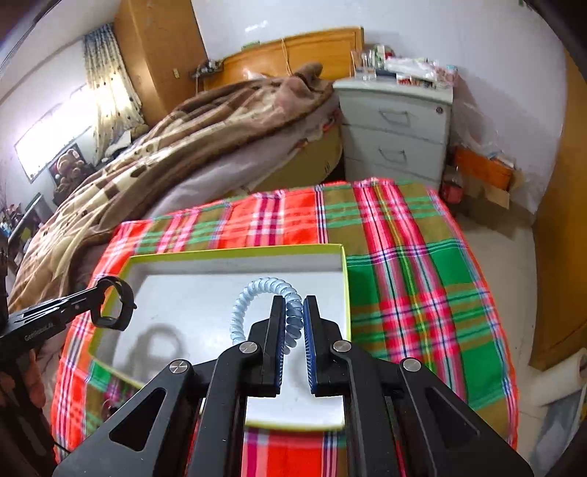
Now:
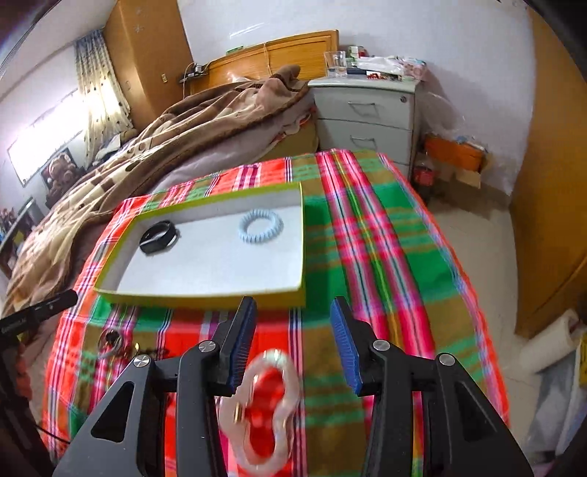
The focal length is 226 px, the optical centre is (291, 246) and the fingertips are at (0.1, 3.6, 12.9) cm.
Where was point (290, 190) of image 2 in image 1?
[327, 254]
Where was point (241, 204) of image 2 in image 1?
[261, 261]
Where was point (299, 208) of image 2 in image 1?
[340, 276]
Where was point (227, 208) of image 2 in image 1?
[243, 266]
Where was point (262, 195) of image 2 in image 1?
[290, 255]
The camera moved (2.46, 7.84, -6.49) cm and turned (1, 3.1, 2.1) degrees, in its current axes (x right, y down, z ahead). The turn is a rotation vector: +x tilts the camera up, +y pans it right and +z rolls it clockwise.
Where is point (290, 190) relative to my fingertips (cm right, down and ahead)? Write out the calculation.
Same point in image 1: (327, 254)
Lens distortion: small
Corrected for the turn = (327, 254) rotated by (-1, -3.1, -2.1) degrees = (315, 257)
Disparity in y = 257 − 190 = 67 px
Pixels from centre = 257 − 246 = 11 px
Depth = (focal length × move down − pixels from centre × move ahead) ÷ disparity = (226 × 7.84 − 11 × (-6.49)) ÷ 67 = (1771.84 − (-71.39)) ÷ 67 = 1843.23 ÷ 67 = 27.5 cm
Right of the camera = (x − centre x) × depth ÷ focal length = (290 − 291) × 27.5 ÷ 226 = -0.1 cm
Down from the camera = (y − centre y) × depth ÷ focal length = (190 − 246) × 27.5 ÷ 226 = -6.8 cm
From the fingertips = (right, down, depth) − fingertips = (-0.1, -6.8, 27.5) − (0.1, 3.6, 12.9) = (-0.2, -10.4, 14.6) cm
Between the fingers? no
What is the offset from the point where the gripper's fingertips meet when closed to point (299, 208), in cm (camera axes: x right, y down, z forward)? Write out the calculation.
Same point in image 1: (340, 276)
Lens distortion: small
Corrected for the turn = (340, 276) rotated by (-1, -3.1, -2.1) degrees = (329, 278)
Disparity in y = 278 − 208 = 70 px
Pixels from centre = 278 − 246 = 32 px
Depth = (focal length × move down − pixels from centre × move ahead) ÷ disparity = (226 × 7.84 − 32 × (-6.49)) ÷ 70 = (1771.84 − (-207.68)) ÷ 70 = 1979.52 ÷ 70 = 28.3 cm
Right of the camera = (x − centre x) × depth ÷ focal length = (299 − 291) × 28.3 ÷ 226 = 1.0 cm
Down from the camera = (y − centre y) × depth ÷ focal length = (208 − 246) × 28.3 ÷ 226 = -4.8 cm
From the fingertips = (right, down, depth) − fingertips = (1.0, -4.8, 28.3) − (0.1, 3.6, 12.9) = (0.9, -8.4, 15.4) cm
Between the fingers? no
